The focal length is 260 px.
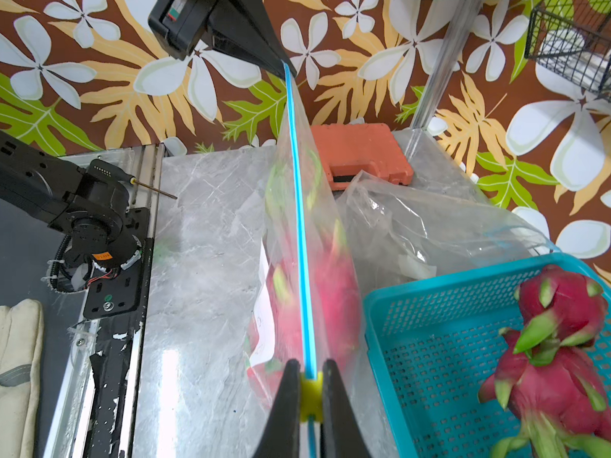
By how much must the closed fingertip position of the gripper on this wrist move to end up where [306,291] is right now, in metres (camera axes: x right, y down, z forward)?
(-0.001, -0.027, 0.008)

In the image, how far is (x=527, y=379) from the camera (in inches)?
11.27

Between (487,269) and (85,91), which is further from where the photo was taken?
(85,91)

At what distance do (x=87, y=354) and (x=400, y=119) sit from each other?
34.36 inches

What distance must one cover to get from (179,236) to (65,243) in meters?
0.19

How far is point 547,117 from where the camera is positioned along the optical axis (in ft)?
1.57

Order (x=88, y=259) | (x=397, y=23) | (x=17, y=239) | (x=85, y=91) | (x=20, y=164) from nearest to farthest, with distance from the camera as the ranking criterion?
(x=20, y=164)
(x=88, y=259)
(x=17, y=239)
(x=85, y=91)
(x=397, y=23)

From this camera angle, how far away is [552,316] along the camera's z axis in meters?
0.29

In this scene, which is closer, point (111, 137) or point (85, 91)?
point (85, 91)

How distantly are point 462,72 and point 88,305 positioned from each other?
900mm

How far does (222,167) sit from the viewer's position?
0.61 metres

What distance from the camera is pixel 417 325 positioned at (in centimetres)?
38.8

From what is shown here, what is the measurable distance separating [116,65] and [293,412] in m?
0.66

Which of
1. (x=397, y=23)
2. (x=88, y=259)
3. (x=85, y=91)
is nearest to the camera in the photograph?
(x=88, y=259)

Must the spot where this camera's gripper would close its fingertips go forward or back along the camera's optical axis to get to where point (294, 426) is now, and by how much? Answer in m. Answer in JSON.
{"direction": "back", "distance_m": 0.031}

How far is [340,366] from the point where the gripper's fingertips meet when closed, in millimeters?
55

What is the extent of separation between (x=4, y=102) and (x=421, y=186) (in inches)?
34.03

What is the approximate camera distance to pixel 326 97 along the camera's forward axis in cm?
66.7

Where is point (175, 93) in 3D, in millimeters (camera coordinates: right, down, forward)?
(-284, -276, 564)

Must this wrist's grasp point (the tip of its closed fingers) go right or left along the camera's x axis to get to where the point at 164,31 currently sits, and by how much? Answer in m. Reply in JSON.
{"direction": "left", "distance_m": 0.100}

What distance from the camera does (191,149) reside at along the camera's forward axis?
0.67m

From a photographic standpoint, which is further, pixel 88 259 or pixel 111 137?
pixel 111 137

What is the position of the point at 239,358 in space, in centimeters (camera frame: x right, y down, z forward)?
(-9.5, 17.3, 37.0)

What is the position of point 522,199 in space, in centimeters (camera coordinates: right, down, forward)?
(46.7, -6.0, 54.6)

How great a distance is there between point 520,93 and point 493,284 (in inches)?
15.93

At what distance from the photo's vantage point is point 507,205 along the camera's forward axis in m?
0.58

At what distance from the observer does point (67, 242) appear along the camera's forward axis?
17.99 inches
